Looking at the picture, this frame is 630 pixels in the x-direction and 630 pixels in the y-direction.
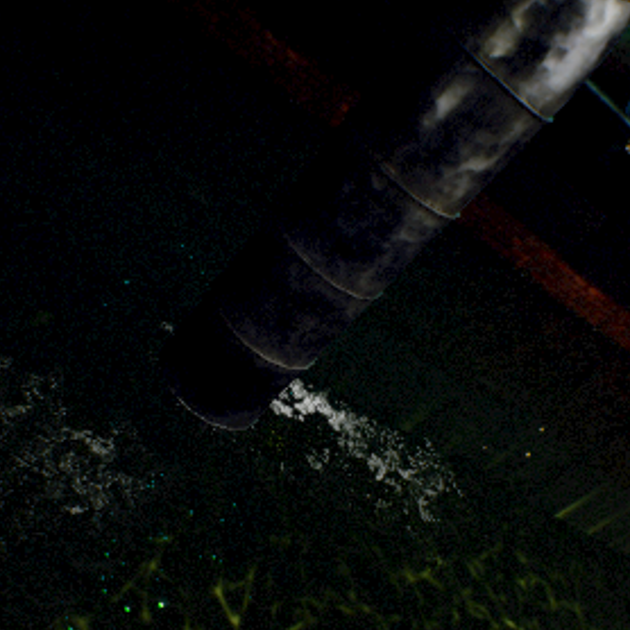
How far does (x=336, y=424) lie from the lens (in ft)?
35.2

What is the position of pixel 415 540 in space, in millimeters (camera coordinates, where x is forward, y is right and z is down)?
(10762, 1513, 3481)

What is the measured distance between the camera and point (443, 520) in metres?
11.3

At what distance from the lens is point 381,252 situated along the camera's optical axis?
3.08 m

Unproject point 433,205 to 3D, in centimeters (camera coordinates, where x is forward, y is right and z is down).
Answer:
(297, 47, -41)

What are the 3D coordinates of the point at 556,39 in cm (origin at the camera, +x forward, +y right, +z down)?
(262, 81, -91)

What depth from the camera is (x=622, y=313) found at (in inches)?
403

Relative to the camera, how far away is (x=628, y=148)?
15872 millimetres

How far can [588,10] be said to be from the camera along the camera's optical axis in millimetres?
2572

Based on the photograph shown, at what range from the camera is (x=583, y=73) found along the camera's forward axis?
2763 millimetres

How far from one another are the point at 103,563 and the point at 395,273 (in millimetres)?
2631

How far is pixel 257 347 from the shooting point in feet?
10.9

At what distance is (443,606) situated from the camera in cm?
1029
